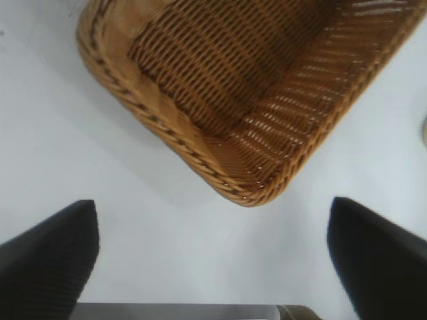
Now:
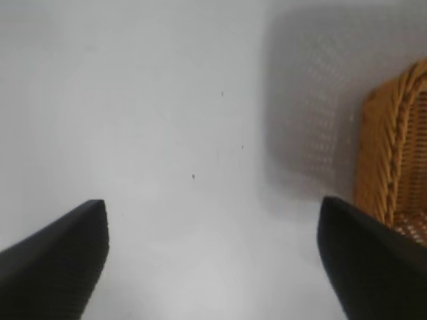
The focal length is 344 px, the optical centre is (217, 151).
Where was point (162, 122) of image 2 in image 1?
out of view
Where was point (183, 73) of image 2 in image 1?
out of view
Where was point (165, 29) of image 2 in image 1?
out of view
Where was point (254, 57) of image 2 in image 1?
out of view
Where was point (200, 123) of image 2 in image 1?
out of view
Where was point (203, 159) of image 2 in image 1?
[13, 16]
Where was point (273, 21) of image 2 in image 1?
out of view
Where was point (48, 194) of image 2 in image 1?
out of view
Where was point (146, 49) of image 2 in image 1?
out of view
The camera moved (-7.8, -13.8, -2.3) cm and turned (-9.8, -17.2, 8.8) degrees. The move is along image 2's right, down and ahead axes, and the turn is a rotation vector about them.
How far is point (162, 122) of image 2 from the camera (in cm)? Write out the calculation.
Match in image 1: out of view, so can't triangulate
Estimated depth ≈ 29.1 cm
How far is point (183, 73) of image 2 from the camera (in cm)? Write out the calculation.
Match in image 1: out of view, so can't triangulate
Estimated depth ≈ 28.3 cm
